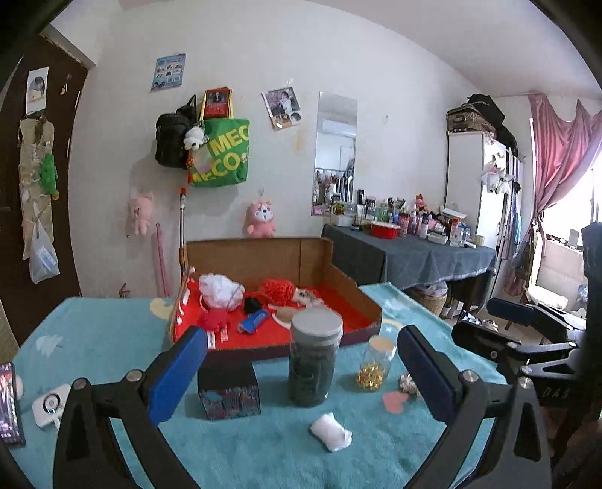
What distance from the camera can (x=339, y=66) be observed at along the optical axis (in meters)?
1.21

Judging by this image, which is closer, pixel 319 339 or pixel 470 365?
pixel 319 339

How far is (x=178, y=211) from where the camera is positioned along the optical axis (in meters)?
1.24

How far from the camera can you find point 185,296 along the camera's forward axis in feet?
1.42

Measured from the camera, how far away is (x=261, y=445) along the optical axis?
197 millimetres

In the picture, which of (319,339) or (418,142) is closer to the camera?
(319,339)

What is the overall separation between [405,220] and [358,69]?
121.3cm

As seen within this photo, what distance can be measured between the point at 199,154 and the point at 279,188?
1.807 ft

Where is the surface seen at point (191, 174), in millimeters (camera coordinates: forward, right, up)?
(1054, -580, 454)

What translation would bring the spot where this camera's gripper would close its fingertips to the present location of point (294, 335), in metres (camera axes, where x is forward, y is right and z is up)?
(0.111, -0.008, -0.046)

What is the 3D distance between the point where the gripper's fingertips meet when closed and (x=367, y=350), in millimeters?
200

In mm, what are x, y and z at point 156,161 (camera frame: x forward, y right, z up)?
(1095, -872, 597)

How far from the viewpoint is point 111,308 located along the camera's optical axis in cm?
41.2

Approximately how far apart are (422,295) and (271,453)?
1.47 meters

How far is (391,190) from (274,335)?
5.208 feet

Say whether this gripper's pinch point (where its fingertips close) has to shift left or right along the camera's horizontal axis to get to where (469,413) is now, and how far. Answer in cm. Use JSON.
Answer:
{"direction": "right", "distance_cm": 5.1}

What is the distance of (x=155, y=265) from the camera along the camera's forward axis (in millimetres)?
1277

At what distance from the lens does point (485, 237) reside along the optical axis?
1506 millimetres

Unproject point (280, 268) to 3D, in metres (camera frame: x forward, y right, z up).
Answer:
(0.581, -0.054, -0.017)

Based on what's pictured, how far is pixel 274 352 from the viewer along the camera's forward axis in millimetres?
336

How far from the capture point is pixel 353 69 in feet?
4.07

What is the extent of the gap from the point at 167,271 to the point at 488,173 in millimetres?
2464

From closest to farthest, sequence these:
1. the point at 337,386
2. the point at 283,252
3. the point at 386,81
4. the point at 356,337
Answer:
1. the point at 337,386
2. the point at 356,337
3. the point at 283,252
4. the point at 386,81

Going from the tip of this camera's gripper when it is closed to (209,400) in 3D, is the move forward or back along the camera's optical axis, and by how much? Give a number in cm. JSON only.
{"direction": "forward", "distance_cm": 7.6}

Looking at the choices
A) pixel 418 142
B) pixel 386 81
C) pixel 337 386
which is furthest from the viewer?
pixel 418 142

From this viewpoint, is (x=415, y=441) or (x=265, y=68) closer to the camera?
(x=415, y=441)

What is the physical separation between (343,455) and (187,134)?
50.90 inches
